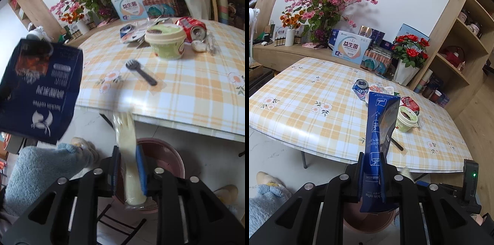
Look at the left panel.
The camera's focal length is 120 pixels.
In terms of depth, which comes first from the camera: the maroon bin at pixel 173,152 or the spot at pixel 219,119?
the spot at pixel 219,119

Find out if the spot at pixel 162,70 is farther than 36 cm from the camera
no

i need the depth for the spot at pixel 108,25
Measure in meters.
0.770 m

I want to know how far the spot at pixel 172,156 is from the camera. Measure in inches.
14.7 in

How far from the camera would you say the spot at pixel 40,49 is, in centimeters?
11.2 cm

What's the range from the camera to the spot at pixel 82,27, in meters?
0.929 m

